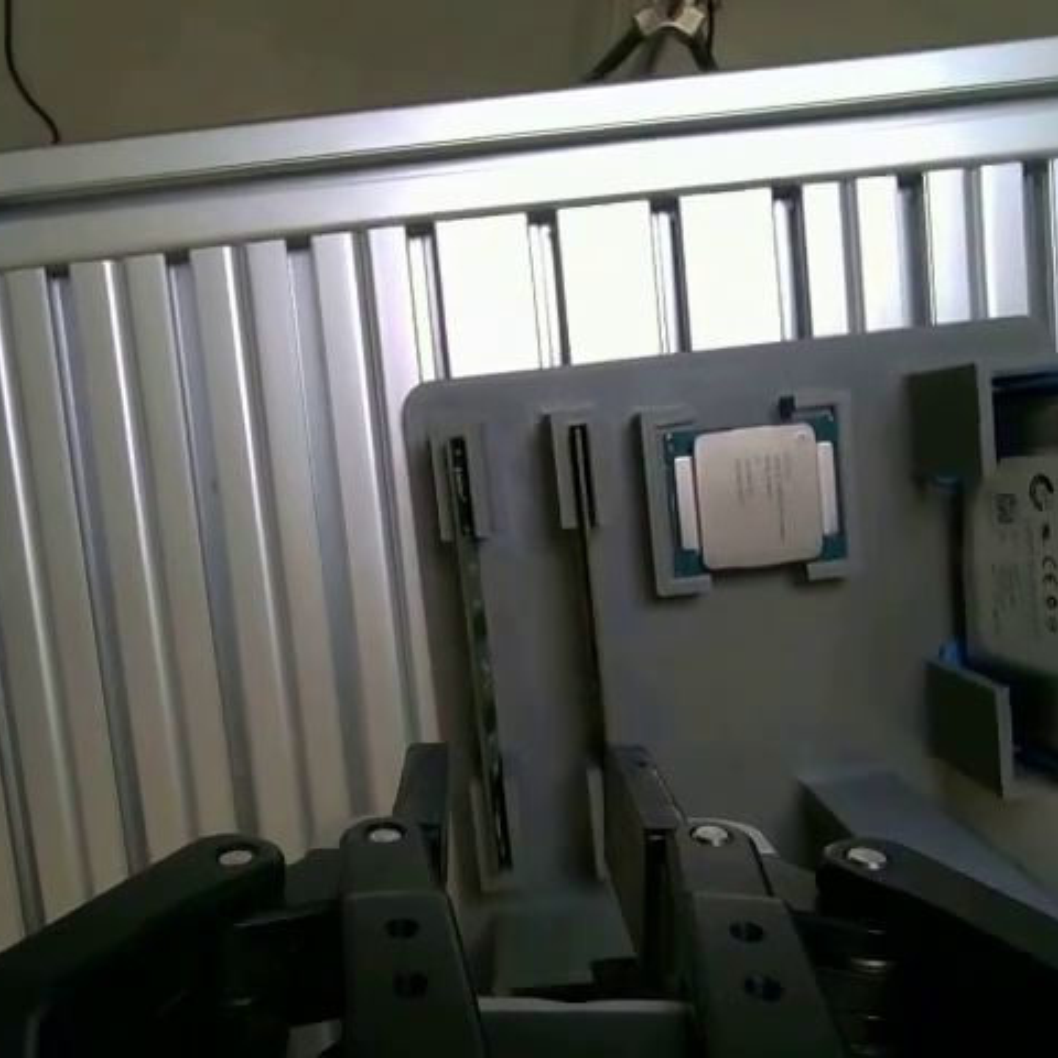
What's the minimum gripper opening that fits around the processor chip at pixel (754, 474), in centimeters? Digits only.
3.8
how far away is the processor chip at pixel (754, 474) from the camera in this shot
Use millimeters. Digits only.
264
